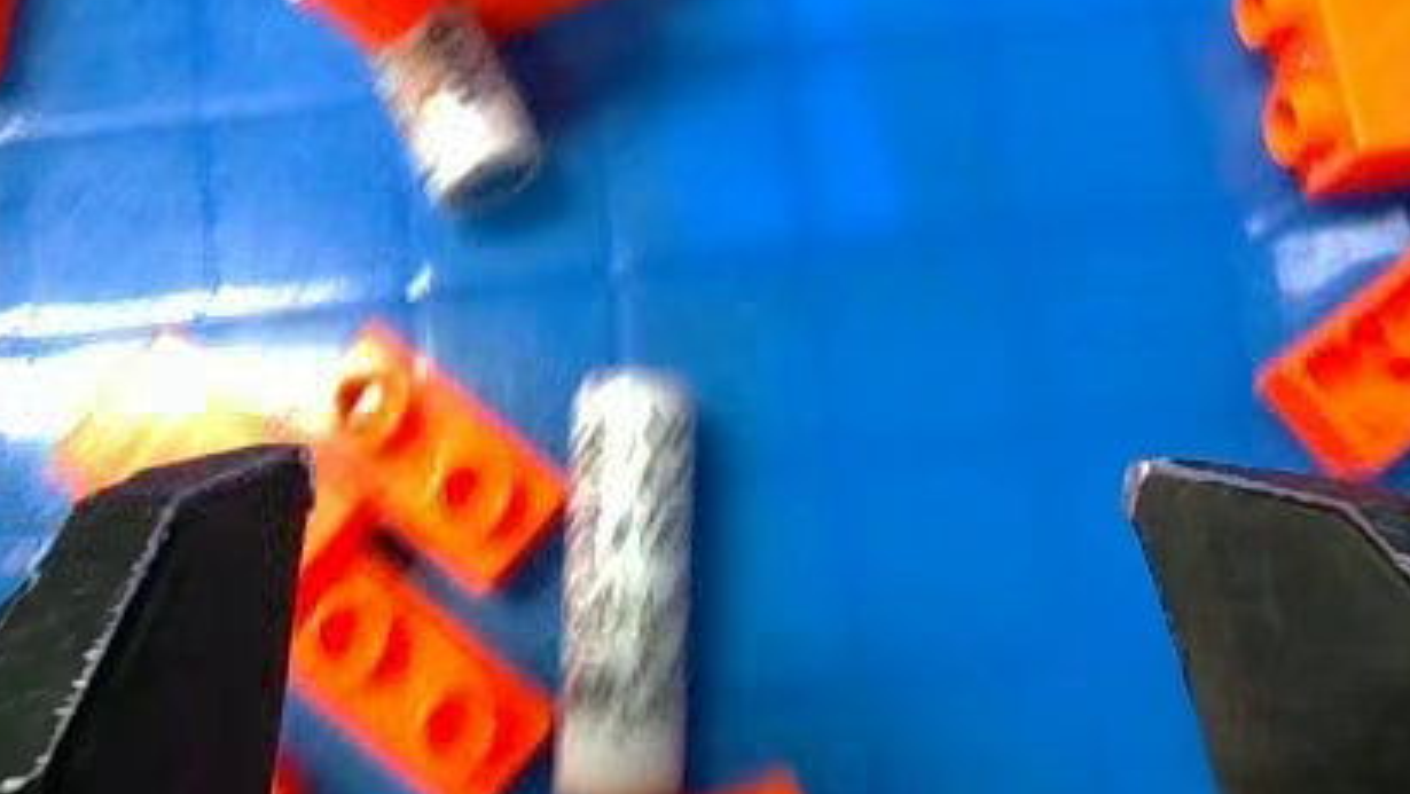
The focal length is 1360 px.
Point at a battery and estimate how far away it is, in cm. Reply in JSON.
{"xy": [627, 537], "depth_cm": 15.3}
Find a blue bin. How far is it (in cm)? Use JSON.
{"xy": [909, 173], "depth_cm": 17.3}
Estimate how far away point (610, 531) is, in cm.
15.3
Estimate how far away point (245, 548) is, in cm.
8.8
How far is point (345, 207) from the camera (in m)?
0.172
